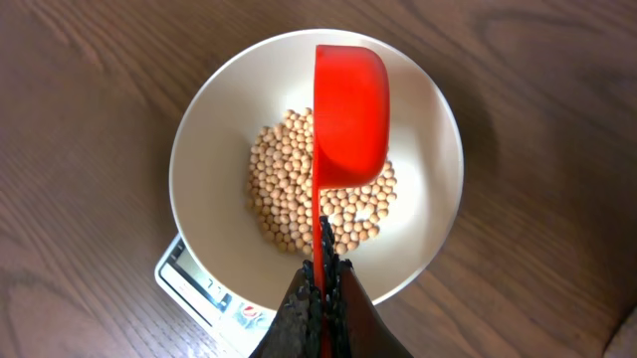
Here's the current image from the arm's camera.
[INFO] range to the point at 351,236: 22.9 centimeters
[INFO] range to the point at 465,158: 27.0 centimeters
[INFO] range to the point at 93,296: 29.2 centimeters
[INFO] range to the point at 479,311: 24.5 centimeters
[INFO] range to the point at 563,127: 26.4 centimeters
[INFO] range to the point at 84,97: 33.9 centimeters
